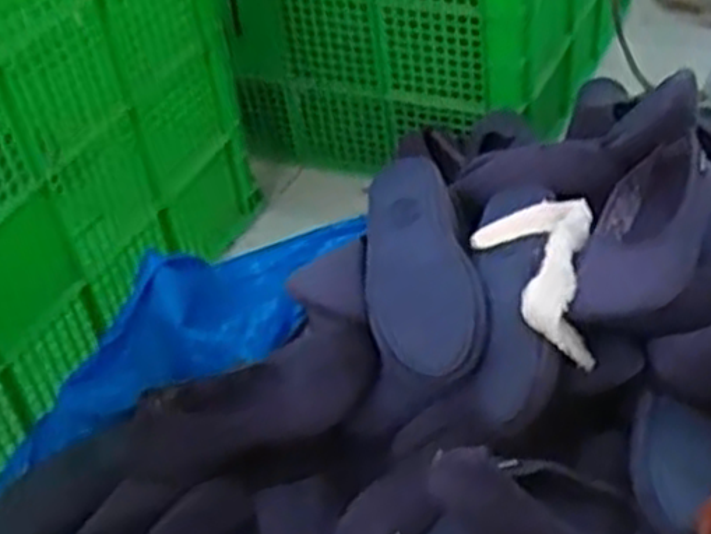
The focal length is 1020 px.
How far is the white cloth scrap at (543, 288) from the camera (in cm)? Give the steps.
Opposite edges: (579, 198), (579, 369)
Actual span across the line of sight ≈ 15.3 cm
Span in the image = 369 − 198 = 171 px
Distance from the camera = focal length × actual span / span in the image = 1020 × 15.3 / 171 = 91.3 cm
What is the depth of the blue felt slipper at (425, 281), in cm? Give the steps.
Opposite edges: (382, 171), (451, 381)
Actual span across the line of sight ≈ 20.1 cm
Span in the image = √((451 − 382)² + (381 − 171)²) = 221 px
Distance from the camera = focal length × actual span / span in the image = 1020 × 20.1 / 221 = 92.8 cm
